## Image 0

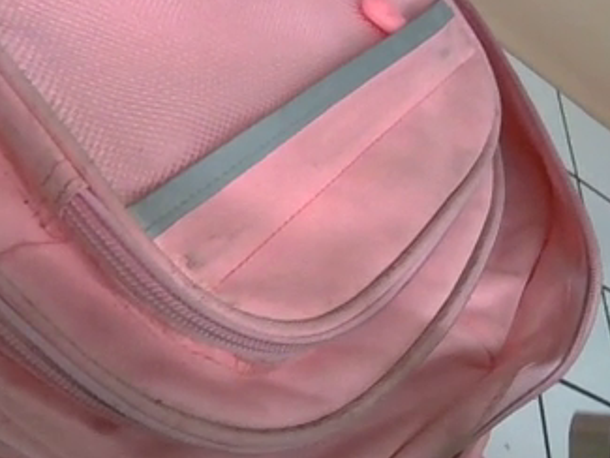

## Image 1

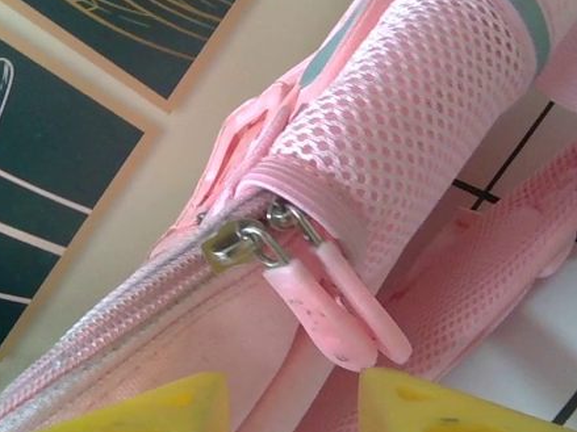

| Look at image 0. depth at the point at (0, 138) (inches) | 6.5 |
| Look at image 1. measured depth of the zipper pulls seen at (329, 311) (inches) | 5.3 |
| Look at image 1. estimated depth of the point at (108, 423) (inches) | 2.8 |
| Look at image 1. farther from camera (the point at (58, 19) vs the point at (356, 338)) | point at (58, 19) |
